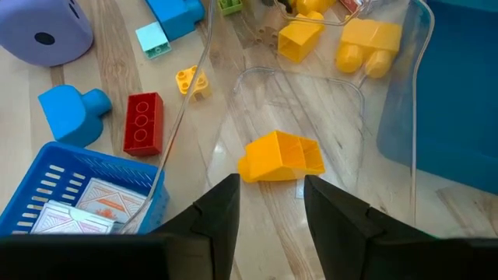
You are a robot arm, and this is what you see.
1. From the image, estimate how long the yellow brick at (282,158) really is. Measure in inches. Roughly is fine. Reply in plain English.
In real life, the yellow brick at (282,158) is about 3 inches long.
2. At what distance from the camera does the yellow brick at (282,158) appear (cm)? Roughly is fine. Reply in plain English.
The distance from the camera to the yellow brick at (282,158) is 20 centimeters.
